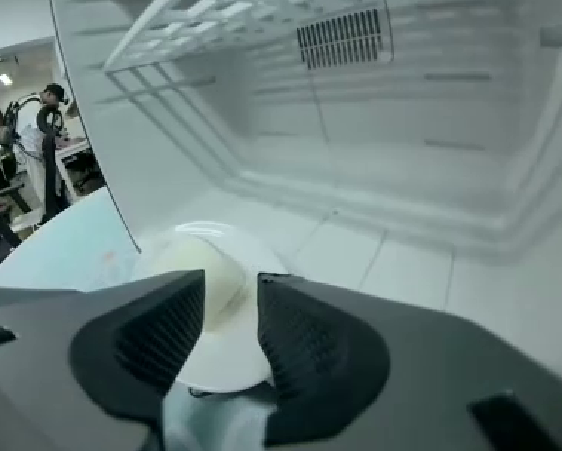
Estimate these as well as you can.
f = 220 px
- Okay, the surface at (337, 107) versus the surface at (329, 172): which one's closer to the camera?
- The surface at (337, 107).
- the depth at the surface at (42, 162)?
- 1.353 metres.
- What's the length of the vector from the surface at (236, 190) to the surface at (337, 107)?
- 0.184 metres.
- What's the length of the vector from the surface at (122, 229) to the surface at (353, 281)?
- 0.415 metres.
- Tell me how much more distant the surface at (122, 229) is than the surface at (236, 190).
- 0.051 metres.
